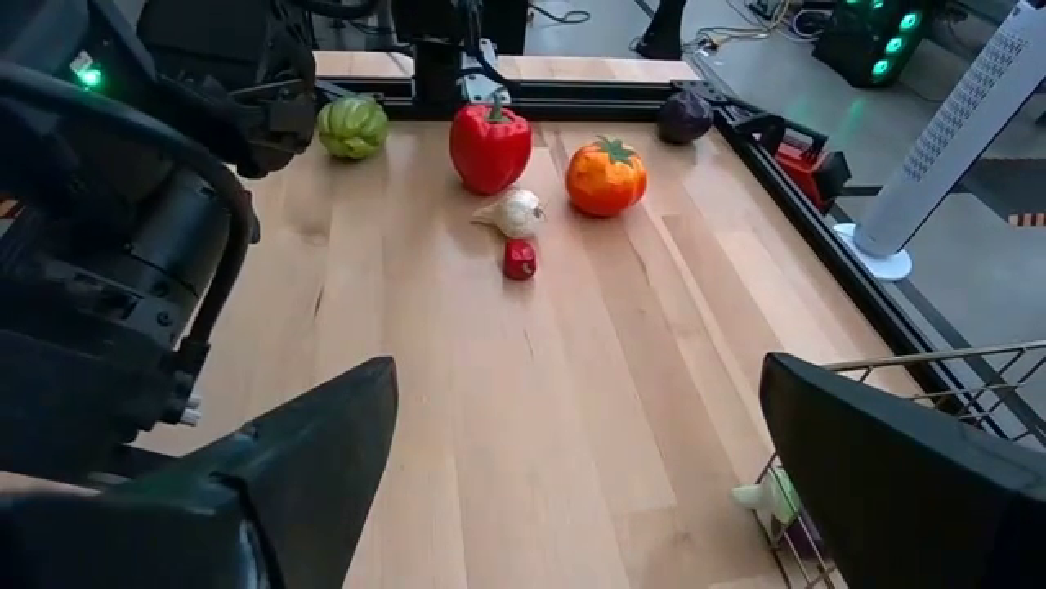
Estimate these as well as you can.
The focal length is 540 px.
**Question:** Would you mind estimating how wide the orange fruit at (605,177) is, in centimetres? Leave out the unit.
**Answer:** 7.8

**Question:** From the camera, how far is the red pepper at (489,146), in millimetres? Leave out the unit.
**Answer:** 506

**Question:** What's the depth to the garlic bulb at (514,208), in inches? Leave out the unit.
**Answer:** 19.3

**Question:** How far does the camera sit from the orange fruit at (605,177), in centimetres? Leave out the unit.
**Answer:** 51.5

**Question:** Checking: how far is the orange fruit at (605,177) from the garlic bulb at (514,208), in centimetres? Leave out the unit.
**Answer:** 9.8

